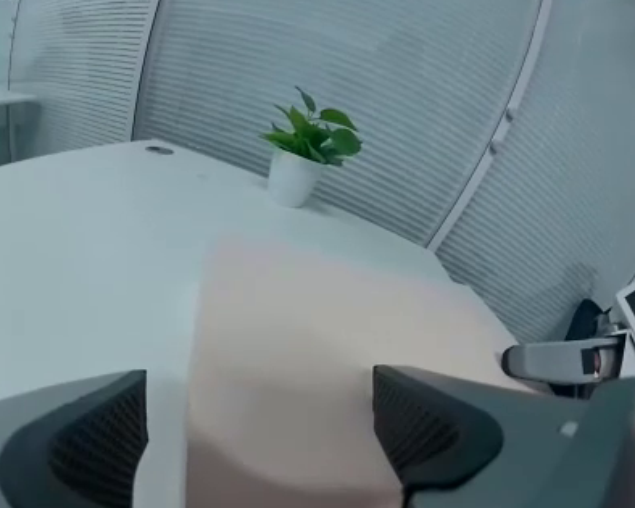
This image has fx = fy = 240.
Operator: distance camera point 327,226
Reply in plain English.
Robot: The camera is 457 millimeters from point 327,226.
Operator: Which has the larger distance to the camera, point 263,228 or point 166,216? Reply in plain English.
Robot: Point 263,228 is the farther one.
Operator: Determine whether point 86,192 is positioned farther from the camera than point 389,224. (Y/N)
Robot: N
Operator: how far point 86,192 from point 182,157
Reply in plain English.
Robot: About 290 millimeters apart.
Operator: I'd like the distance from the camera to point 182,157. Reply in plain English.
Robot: Looks like 486 millimeters.
